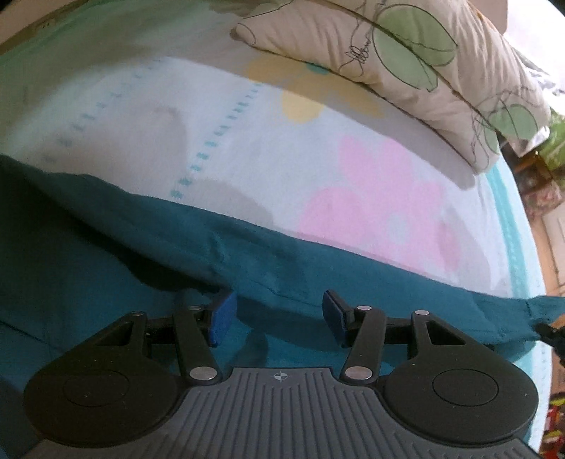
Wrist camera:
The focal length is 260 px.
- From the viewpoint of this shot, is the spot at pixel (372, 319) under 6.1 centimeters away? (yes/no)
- no
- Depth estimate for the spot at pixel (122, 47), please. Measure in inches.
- About 10.9 inches.
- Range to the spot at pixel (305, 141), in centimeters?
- The camera is 28.0 centimeters from the spot at pixel (305, 141).
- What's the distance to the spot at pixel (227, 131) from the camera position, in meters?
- Around 0.252 meters.
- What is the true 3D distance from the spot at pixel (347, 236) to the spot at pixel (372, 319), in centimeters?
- Close to 15.4 centimeters.
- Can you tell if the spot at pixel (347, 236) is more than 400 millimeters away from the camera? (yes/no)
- no
